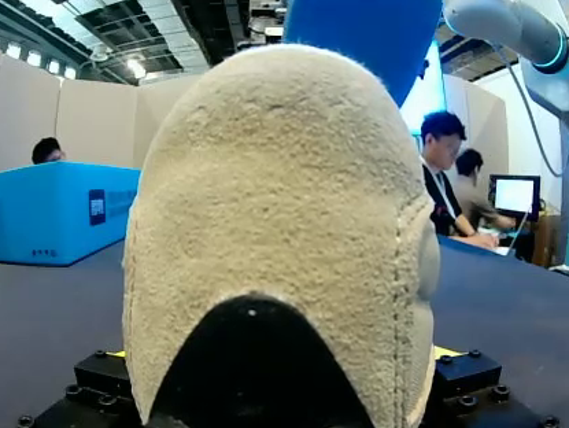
From where the picture was taken, the surface at 484,63 is about 2.8 meters away.
The surface at 226,25 has a depth from the camera of 4.1 meters.
The camera sees the surface at 477,125 at a depth of 2.2 meters.
Along the camera's viewing axis, the surface at 91,136 is 2.2 meters out.
The image puts the surface at 506,147 at a depth of 2.3 meters.
